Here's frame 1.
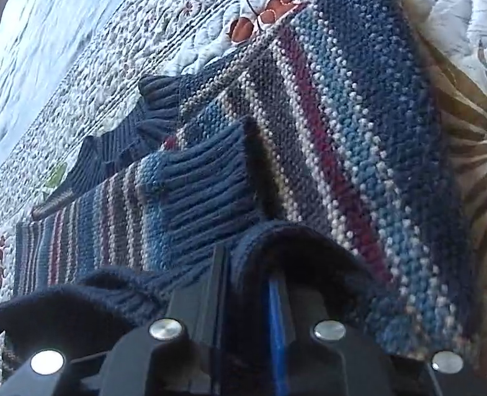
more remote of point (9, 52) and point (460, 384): Point (9, 52).
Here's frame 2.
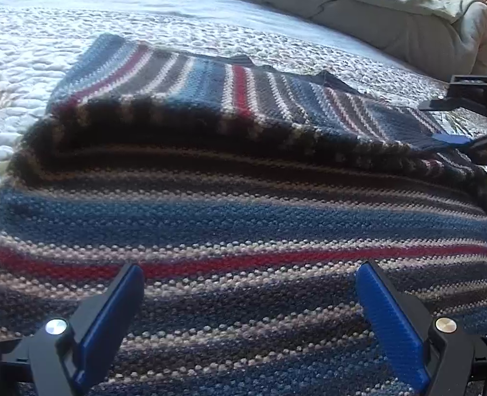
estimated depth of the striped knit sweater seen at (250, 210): 7.3 inches.
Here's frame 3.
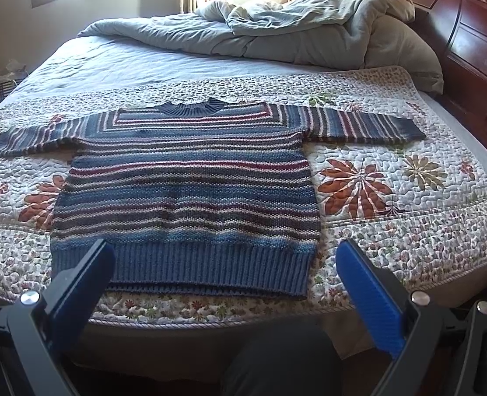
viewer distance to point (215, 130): 24.4 inches.
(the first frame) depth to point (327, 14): 6.3 inches.
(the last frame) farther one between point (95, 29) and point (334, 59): Point (95, 29).
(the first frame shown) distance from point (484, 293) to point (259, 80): 5.8 inches.
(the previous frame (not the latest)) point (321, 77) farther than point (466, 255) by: 7.8 inches.
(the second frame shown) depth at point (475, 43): 24.1 inches.
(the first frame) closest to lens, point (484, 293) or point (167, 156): Point (484, 293).
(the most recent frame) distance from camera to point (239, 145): 22.3 inches.
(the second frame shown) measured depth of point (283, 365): 5.1 inches.
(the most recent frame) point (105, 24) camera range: 47.7 inches.
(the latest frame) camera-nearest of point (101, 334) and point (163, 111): Point (101, 334).
